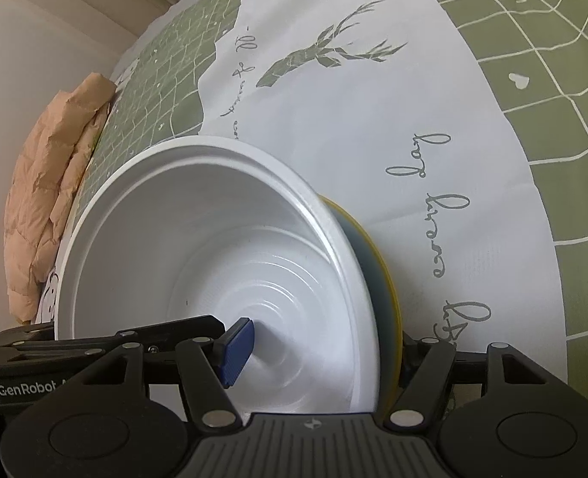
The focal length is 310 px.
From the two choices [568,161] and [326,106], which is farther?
[326,106]

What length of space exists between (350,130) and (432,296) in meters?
0.136

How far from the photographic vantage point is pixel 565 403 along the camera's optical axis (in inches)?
1.70

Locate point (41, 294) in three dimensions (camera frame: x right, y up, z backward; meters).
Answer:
(-0.782, -0.163, -0.738)

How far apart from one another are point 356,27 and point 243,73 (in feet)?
0.497

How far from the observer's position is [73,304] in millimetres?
118

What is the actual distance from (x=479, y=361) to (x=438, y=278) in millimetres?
81

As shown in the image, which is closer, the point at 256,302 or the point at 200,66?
the point at 256,302

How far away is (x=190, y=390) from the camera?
0.065 m

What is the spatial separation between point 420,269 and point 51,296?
84.8 centimetres

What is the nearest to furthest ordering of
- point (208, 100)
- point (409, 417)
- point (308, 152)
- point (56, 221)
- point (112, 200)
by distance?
point (409, 417) < point (112, 200) < point (308, 152) < point (208, 100) < point (56, 221)

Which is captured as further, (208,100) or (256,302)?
(208,100)

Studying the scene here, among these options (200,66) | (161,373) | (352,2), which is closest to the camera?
(161,373)

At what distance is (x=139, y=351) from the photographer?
8.0 cm

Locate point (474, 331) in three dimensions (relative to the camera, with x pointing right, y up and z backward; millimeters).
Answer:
(87, -45, -131)

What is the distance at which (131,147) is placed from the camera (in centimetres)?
52.0

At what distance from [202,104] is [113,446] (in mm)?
405

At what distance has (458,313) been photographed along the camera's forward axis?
0.140m

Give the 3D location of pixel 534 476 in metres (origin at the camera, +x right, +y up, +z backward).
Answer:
(0.039, -0.039, -0.029)

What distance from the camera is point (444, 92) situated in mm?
186

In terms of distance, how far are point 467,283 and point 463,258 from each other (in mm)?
14

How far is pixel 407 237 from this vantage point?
6.75 inches

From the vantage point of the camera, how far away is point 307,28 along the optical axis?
312 millimetres
